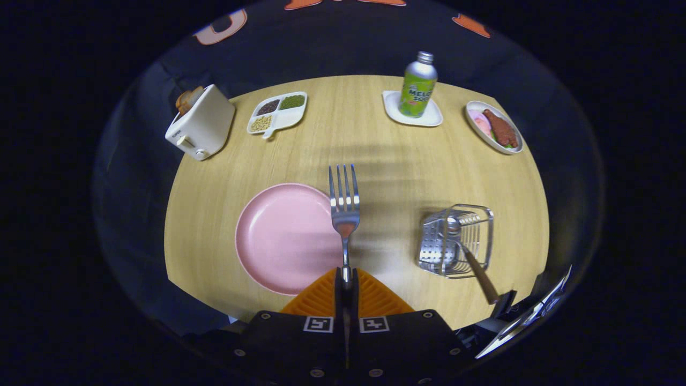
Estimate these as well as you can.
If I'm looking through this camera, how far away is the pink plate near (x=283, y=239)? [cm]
28.3 cm
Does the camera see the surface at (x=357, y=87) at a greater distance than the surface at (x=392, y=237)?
yes
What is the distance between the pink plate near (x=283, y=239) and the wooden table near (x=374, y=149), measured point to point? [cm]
25.4 cm
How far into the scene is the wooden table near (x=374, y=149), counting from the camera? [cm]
32.5 cm
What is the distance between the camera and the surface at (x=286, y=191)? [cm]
29.4 cm
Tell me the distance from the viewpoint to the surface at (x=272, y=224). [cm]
29.0 cm
